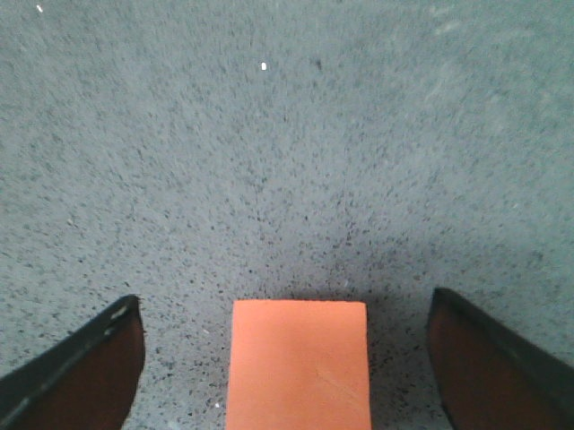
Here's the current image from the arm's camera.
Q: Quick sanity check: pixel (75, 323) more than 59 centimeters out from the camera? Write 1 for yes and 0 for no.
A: 0
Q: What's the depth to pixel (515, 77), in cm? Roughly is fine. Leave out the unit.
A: 34
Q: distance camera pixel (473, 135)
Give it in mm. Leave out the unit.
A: 313
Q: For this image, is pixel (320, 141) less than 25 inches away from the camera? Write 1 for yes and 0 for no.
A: 1
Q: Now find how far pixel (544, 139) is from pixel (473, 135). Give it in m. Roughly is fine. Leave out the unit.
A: 0.05
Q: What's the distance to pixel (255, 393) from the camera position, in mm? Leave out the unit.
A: 179
